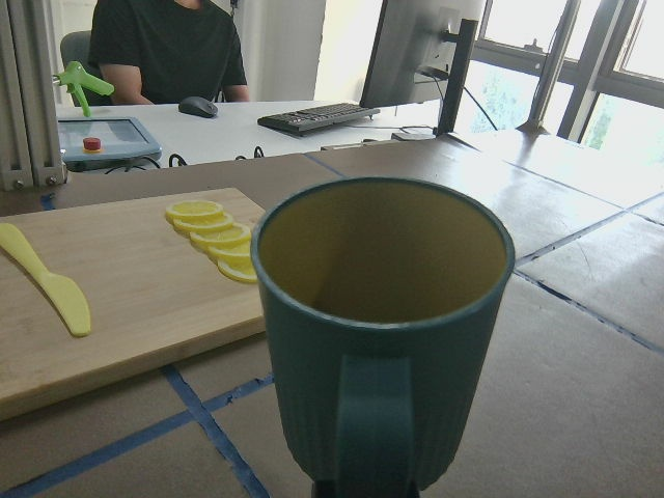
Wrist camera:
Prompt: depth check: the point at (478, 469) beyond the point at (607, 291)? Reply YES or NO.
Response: NO

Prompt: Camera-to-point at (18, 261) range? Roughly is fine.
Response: 396 millimetres

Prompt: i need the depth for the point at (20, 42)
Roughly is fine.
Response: 463 millimetres

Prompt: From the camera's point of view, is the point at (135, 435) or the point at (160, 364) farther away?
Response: the point at (160, 364)

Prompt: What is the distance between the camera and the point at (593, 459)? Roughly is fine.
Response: 379 millimetres

